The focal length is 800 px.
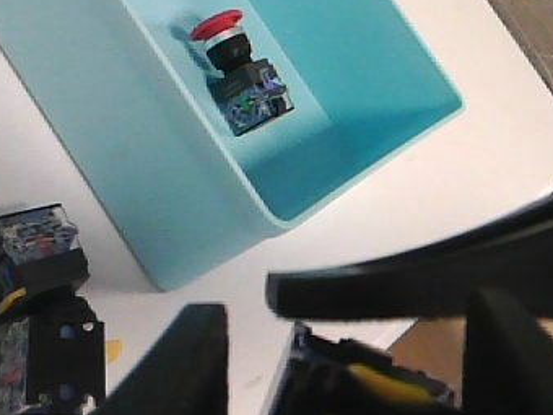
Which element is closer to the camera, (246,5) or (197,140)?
(197,140)

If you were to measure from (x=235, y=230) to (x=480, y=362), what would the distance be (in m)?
0.27

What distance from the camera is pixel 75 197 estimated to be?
0.42 m

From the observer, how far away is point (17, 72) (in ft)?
1.40

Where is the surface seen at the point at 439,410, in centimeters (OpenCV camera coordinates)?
(2.1, 2.5, 10.2)

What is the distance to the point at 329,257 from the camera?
0.50 meters

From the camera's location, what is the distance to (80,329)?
306 mm

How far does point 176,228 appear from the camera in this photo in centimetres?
39.3

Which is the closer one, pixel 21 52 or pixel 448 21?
pixel 21 52

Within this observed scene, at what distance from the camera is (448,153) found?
631 millimetres

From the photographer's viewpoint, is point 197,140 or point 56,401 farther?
point 197,140

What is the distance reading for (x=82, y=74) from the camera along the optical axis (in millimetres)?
392

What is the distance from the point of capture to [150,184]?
393 millimetres

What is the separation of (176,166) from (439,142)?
0.31 meters

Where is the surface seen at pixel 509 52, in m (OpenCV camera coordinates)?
(0.237, -0.156, 0.784)

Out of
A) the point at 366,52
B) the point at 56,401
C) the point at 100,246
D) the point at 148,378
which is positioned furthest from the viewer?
the point at 366,52

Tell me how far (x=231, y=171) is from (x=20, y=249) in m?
0.09

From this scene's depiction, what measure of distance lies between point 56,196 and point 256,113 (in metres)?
0.13

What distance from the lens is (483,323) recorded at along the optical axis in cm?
10.0

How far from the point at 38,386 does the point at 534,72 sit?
64.4 cm

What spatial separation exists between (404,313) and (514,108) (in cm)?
62.6

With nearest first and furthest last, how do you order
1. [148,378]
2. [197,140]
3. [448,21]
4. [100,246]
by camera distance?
[148,378]
[197,140]
[100,246]
[448,21]

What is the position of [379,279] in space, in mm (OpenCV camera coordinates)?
(21, 14, 161)
